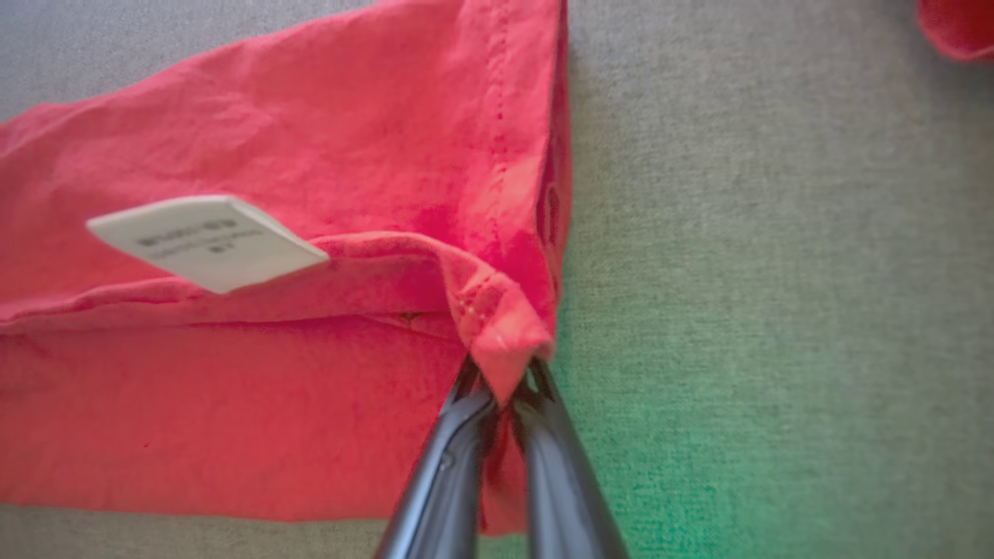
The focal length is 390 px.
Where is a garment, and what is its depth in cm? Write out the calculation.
Pixel: (236, 404)
Opposite edges: (285, 31), (285, 519)
Size in the image = 519 - 31 = 488 px
Real size: about 14.4 cm
Depth = focal length * real size / size in the image = 390 * 14.4 / 488 = 11.5 cm
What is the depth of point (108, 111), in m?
0.122
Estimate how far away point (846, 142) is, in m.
0.090
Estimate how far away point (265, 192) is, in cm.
11.2
